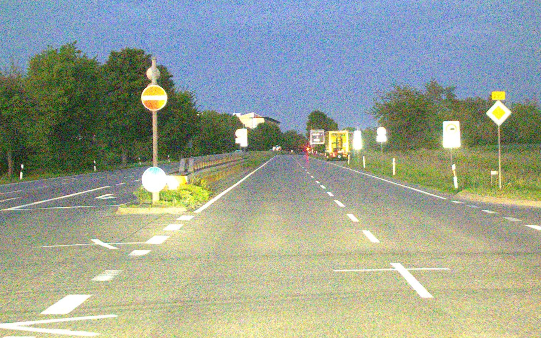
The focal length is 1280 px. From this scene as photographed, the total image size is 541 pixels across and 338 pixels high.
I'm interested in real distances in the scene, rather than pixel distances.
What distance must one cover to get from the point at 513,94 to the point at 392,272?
1031 inches

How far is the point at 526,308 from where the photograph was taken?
12520 mm

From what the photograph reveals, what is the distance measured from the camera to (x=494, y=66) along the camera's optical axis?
41.0 m

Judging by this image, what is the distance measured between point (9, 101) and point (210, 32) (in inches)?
1986

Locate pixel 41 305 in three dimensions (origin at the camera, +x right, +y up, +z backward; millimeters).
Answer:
(-2205, -1307, -12415)

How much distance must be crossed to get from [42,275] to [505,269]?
5.88 meters

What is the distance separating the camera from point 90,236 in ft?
72.2

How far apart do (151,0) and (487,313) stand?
19.4 m

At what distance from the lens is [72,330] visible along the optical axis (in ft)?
35.3

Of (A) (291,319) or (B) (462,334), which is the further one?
(A) (291,319)

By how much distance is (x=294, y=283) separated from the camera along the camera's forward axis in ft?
48.3

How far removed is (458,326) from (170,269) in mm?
5849

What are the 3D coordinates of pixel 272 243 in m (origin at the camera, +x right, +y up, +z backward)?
(0.03, -1.18, -20.53)

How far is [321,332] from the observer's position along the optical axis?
10798 mm

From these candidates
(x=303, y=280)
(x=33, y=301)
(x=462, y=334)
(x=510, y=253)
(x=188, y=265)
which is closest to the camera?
(x=462, y=334)

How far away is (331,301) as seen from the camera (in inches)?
509

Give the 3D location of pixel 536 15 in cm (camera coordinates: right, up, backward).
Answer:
(849, 484, -4069)

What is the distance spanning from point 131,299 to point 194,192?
1991 centimetres

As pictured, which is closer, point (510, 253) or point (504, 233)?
point (510, 253)

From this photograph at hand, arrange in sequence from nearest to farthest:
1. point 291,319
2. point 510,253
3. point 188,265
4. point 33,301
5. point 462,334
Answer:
point 462,334 < point 291,319 < point 33,301 < point 188,265 < point 510,253

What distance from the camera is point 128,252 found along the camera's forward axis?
61.2 feet

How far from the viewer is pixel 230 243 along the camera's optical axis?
20.4m

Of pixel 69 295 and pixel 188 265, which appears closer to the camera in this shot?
pixel 69 295
